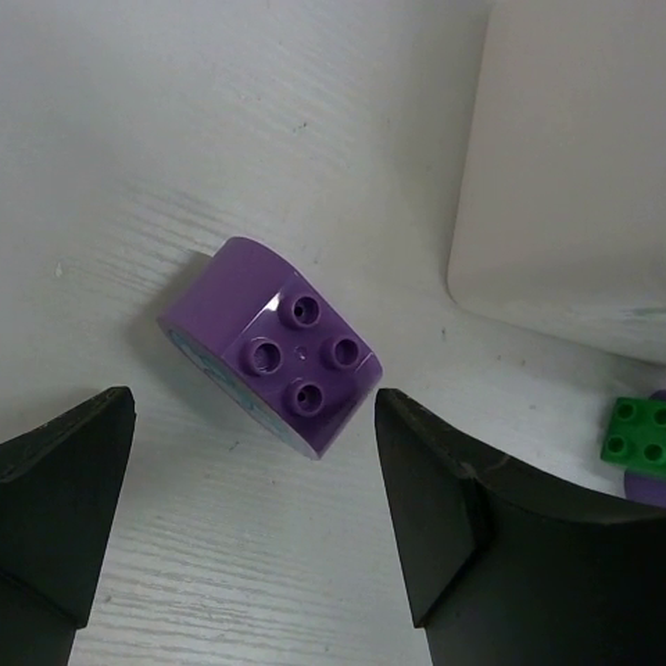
Which edge of the image, left or right, should be trimmed inward to remove the purple lego at 255,326 while keeping the small green brick at 656,437? left
Approaching the small green brick at 656,437 to sweep it over to the purple lego at 255,326: come at it from the right or left, in camera terms? right
If you pan a magnifier downward starting at the photo's top edge, which of the small green brick at 656,437 or the purple lego at 255,326 does it pass over first? the purple lego
